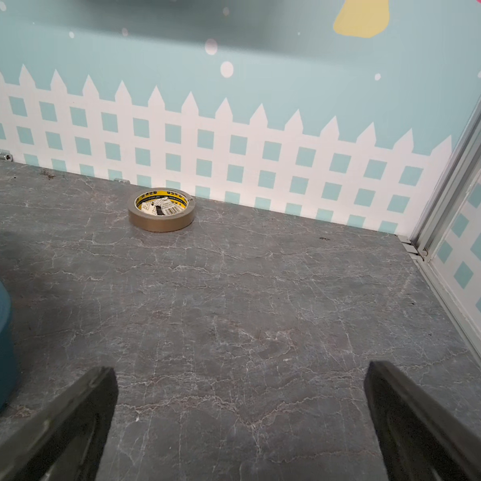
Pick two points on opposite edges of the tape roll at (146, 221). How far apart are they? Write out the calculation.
Real span ≈ 9.6 cm
Opposite edges: (128, 210), (194, 210)
Span in pixels = 194 - 128 = 66 px
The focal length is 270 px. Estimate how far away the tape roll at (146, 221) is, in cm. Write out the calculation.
Depth = focal length * real span / span in pixels = 270 * 9.6 / 66 = 39.3 cm
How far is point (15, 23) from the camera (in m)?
0.444
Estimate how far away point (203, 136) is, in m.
0.491
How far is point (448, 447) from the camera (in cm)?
6.2
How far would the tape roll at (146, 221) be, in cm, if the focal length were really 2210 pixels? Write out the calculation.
Depth = focal length * real span / span in pixels = 2210 * 9.6 / 66 = 321.5 cm
